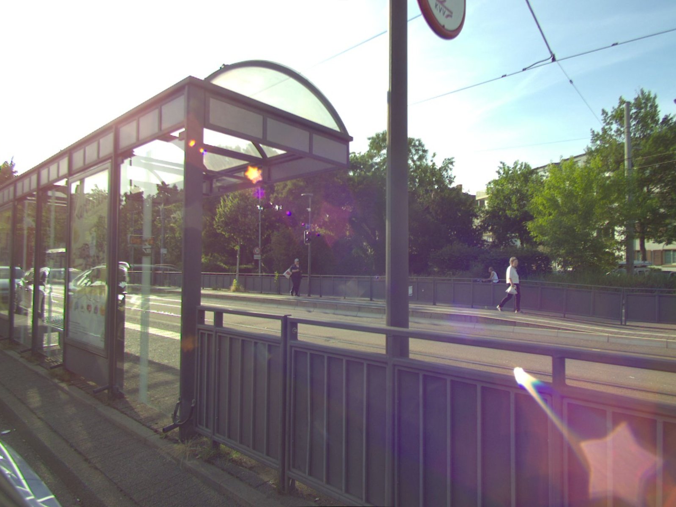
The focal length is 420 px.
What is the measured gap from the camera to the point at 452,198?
3275 cm

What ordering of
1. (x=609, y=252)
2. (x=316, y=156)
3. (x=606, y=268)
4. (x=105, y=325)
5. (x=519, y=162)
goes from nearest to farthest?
1. (x=316, y=156)
2. (x=105, y=325)
3. (x=606, y=268)
4. (x=609, y=252)
5. (x=519, y=162)

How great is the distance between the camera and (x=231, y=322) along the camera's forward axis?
12.2m

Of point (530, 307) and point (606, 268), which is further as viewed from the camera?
point (606, 268)

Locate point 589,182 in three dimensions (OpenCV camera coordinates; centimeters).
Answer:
(1359, -372, 2252)

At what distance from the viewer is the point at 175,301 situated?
20.5m

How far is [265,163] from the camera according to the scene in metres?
5.34

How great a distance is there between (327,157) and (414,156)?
89.2 inches

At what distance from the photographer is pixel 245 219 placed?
2208 cm

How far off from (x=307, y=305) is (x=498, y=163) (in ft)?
80.0

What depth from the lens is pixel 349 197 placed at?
3139 centimetres

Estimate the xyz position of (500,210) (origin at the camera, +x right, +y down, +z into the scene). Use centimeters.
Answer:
(1190, -305, 3066)

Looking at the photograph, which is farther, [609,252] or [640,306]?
[609,252]

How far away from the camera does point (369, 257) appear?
38253 millimetres

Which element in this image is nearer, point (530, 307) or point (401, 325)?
point (401, 325)

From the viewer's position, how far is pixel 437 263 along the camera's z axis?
27735mm

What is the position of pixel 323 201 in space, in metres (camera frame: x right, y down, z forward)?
(-0.98, -3.37, 28.15)

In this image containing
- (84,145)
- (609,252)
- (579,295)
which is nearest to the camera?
(84,145)

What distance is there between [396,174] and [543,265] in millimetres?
24721

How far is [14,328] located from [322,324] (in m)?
6.92

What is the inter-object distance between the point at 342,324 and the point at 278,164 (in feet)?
23.8

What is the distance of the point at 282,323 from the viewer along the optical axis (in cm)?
1181

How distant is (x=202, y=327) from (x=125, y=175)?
25.2ft
